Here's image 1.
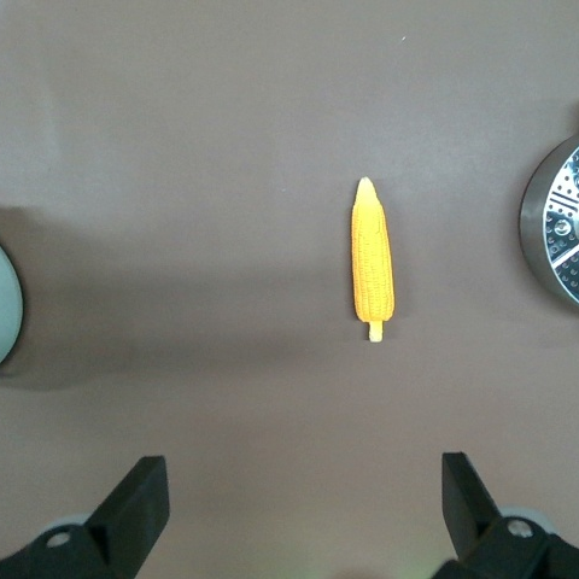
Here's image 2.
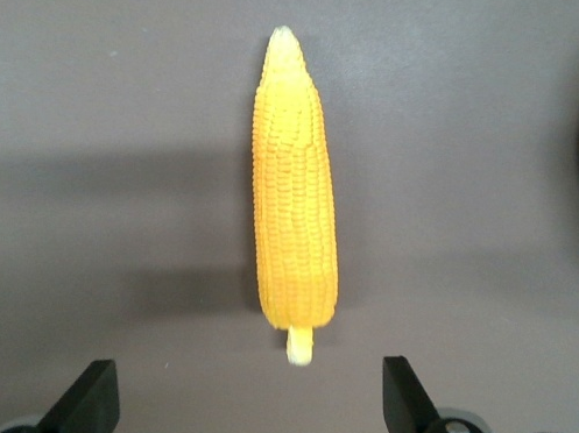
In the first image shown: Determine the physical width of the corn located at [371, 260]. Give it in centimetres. 4.9 cm
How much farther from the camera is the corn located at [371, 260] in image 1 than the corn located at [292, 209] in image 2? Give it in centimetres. 31.5 cm
